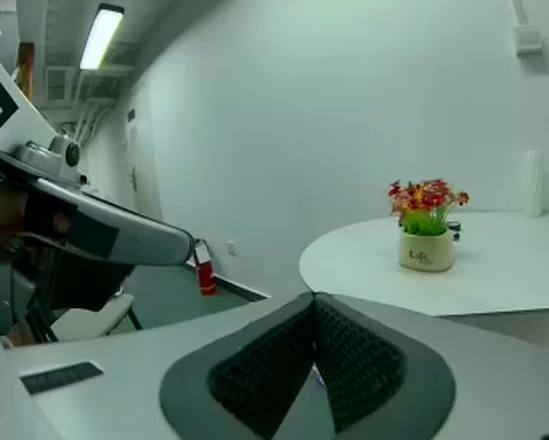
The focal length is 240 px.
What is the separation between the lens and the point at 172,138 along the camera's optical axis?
81.19 inches

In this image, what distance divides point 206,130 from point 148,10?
1.545 m

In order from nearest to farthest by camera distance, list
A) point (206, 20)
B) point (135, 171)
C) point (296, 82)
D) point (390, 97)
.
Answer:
1. point (390, 97)
2. point (296, 82)
3. point (206, 20)
4. point (135, 171)

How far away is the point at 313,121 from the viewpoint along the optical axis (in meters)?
1.028

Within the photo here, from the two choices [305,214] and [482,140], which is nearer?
[482,140]

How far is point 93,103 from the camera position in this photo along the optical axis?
332.4 centimetres

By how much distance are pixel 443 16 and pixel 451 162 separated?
53.0 cm

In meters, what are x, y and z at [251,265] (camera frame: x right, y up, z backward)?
(-0.160, -0.311, -1.679)

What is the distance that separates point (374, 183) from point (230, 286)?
1447mm

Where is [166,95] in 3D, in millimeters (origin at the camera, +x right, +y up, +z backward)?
(-1032, 1099, -2005)

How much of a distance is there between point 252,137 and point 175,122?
3.383 feet

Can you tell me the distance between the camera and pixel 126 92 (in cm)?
288.7

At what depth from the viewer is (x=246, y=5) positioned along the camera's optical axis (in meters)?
1.114

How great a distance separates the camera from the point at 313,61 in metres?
0.938

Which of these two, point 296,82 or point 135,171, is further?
point 135,171

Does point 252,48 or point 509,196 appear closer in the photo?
point 509,196

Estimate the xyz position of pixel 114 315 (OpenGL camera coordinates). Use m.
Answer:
(-0.740, -0.453, -1.045)

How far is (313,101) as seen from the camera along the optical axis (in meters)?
0.998

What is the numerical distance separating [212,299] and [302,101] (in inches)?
62.63

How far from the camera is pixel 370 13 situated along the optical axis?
0.697 m

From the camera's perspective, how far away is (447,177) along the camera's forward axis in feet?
2.311

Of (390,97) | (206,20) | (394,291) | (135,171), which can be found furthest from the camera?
(135,171)

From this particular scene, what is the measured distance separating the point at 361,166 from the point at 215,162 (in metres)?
1.065
